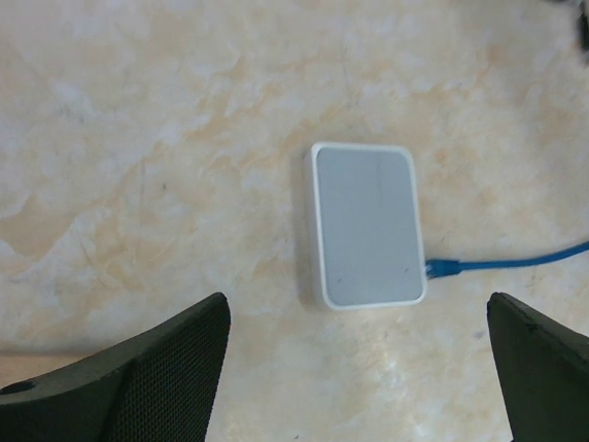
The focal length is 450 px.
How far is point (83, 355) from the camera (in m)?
0.230
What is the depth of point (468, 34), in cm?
36.3
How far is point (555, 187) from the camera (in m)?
0.369
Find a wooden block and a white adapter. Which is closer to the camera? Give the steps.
Wooden block: at (1, 368), depth ≈ 20.5 cm
White adapter: at (366, 232), depth ≈ 27.6 cm
Compare the depths: 20.5 < 27.6
Answer: wooden block
